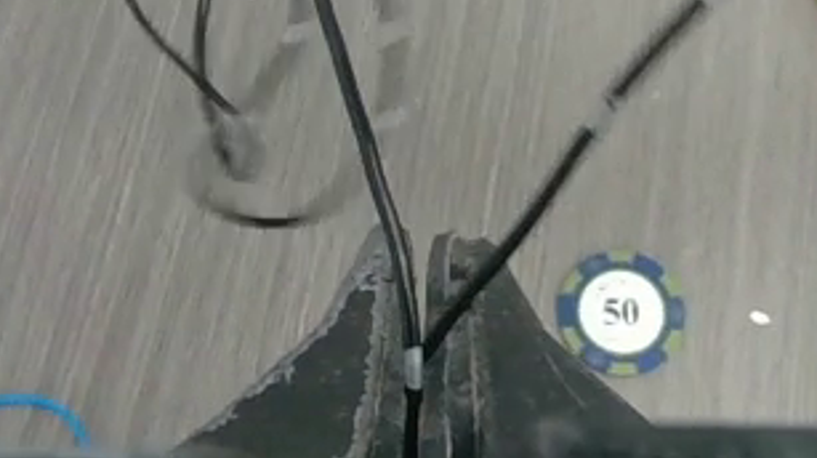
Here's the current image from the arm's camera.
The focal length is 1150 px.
### Width across the poker chip, please. A rough figure will do. Spell it out.
Four centimetres.

